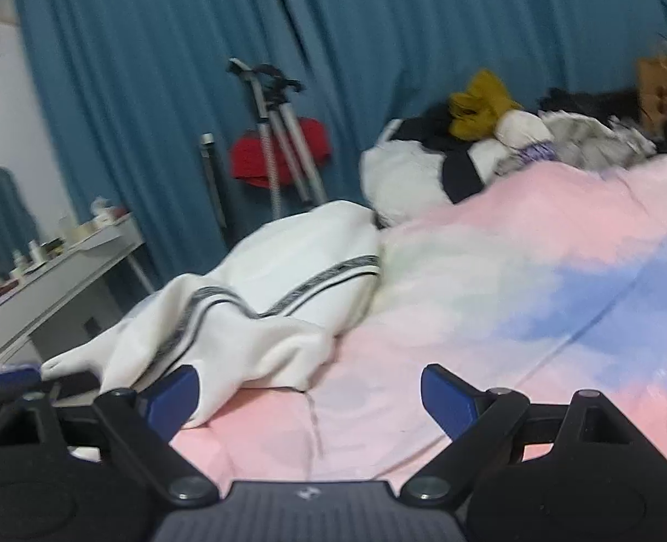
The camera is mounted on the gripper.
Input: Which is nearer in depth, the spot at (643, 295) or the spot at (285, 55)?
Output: the spot at (643, 295)
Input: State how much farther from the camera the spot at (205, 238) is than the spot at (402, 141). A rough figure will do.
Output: 55 cm
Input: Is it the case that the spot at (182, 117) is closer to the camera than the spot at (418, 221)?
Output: no
